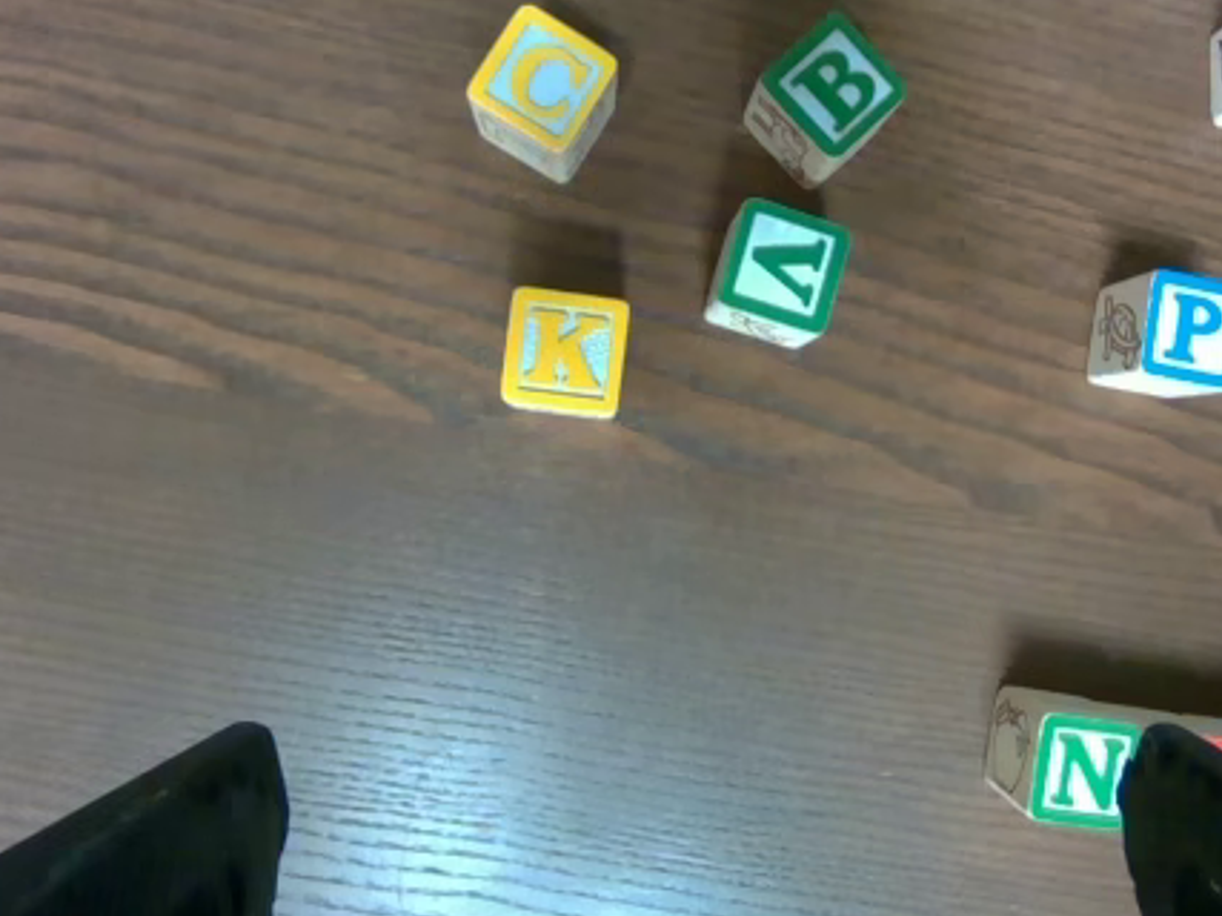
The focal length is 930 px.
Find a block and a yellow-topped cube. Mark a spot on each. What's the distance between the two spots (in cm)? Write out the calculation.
Block: at (825, 101), depth ≈ 24.8 cm
Yellow-topped cube: at (565, 333), depth ≈ 24.0 cm
Gap across the image ≈ 9.3 cm
Depth gap = 24.8 − 24.0 = 0.8 cm
Straight-line distance = √(gap across the image² + depth gap²) = √(9.3² + 0.8²) = 9.3 cm
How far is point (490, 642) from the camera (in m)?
0.27
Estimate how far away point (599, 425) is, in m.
0.27
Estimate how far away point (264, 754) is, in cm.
9.3
